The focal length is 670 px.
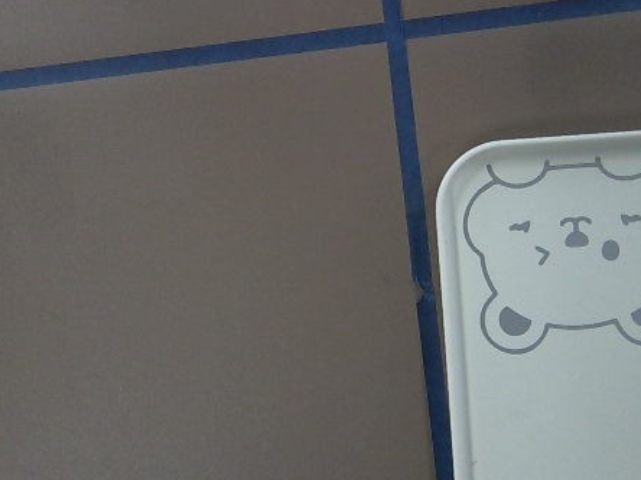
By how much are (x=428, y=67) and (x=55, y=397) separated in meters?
0.265

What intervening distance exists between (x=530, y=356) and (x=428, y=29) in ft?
0.581

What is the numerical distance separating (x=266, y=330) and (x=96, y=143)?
0.440 feet

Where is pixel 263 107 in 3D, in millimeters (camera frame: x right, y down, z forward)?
(-30, -69, 347)

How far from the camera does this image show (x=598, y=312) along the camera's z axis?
346 mm

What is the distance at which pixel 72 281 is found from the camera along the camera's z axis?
1.189ft

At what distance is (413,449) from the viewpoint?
361mm

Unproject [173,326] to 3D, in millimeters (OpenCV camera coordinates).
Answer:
(-78, 46, 362)

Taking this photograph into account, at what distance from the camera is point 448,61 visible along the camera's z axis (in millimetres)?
340

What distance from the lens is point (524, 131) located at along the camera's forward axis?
1.120 feet

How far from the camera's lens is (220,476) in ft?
1.207

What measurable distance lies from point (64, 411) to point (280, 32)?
23.4cm

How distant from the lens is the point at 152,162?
35.4cm

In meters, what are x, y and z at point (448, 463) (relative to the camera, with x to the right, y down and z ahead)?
(0.067, 0.118, 0.360)

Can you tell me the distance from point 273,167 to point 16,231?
5.60 inches

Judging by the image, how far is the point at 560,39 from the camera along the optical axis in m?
0.336

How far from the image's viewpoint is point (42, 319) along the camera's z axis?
365mm

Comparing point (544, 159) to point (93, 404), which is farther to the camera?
point (93, 404)

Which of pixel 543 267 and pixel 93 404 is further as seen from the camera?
pixel 93 404

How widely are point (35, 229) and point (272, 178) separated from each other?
5.12 inches
